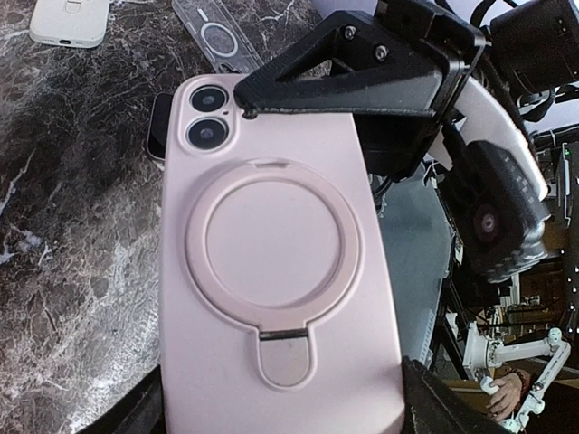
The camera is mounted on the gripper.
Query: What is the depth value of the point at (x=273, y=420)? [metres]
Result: around 0.08 m
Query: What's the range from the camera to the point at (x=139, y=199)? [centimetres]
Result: around 25 cm
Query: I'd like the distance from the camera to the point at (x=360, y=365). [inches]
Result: around 3 in
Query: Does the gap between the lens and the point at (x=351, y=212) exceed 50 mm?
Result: yep
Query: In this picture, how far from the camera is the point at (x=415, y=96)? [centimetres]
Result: around 11 cm
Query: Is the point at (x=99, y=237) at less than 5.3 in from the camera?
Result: nope
